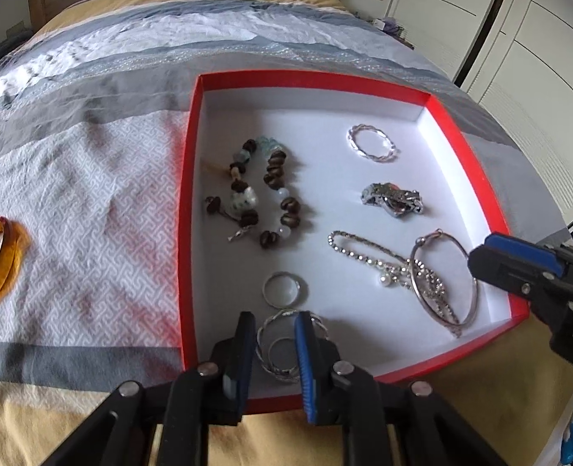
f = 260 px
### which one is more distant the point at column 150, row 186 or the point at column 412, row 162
The point at column 412, row 162, it's more distant.

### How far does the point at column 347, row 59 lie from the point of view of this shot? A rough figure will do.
35cm, roughly.

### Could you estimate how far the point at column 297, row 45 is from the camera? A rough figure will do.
I'd say 35cm.

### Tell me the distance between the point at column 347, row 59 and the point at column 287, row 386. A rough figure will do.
Estimated: 45cm.

